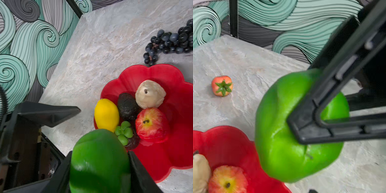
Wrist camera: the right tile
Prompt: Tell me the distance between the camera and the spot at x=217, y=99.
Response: 17.1 inches.

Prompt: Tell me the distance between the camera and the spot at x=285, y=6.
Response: 26.6 inches.

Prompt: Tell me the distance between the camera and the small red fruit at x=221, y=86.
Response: 16.4 inches.

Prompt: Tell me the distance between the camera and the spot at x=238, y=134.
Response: 12.0 inches.

